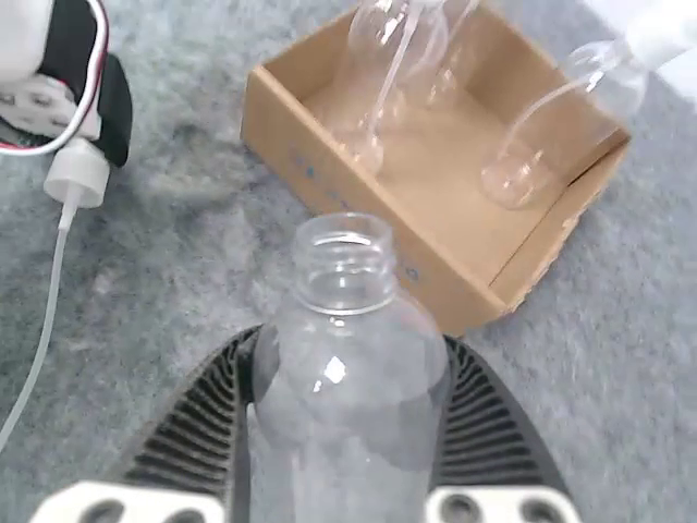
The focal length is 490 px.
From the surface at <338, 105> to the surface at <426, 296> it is 5.2 inches.
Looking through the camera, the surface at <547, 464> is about 3.3 inches away.
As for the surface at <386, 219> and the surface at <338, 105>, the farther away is the surface at <338, 105>.
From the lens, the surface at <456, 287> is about 8.4 inches away.
